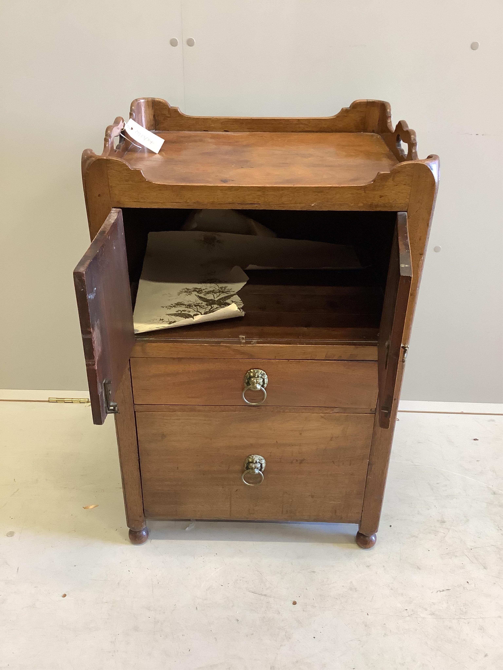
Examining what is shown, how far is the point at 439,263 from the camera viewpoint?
4.80 feet

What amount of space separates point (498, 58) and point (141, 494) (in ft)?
4.20

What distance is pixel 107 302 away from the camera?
804 mm

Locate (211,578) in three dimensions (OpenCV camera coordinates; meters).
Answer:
(-0.09, 0.52, 1.15)

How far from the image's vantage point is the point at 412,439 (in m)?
1.56

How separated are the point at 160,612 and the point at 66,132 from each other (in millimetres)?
1125

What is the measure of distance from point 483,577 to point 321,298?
701 millimetres

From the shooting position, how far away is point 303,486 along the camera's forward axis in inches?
45.5

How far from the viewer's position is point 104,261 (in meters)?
0.78

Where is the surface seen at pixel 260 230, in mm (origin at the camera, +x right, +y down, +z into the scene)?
(21, -250, 1276)

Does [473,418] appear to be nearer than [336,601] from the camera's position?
No

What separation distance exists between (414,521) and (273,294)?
664 millimetres

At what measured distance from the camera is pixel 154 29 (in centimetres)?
122

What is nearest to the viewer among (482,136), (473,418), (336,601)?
(336,601)

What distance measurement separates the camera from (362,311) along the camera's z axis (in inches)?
42.5

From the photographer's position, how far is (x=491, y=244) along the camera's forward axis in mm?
1438

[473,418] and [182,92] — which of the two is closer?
[182,92]

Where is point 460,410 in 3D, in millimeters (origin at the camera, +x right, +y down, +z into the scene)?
(652, 237, 1666)

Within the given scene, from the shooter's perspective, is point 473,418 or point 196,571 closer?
point 196,571

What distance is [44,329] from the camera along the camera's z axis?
62.9 inches

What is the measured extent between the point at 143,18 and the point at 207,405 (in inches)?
34.9

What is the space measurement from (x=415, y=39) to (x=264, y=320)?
76cm

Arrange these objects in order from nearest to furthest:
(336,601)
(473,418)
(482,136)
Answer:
(336,601), (482,136), (473,418)
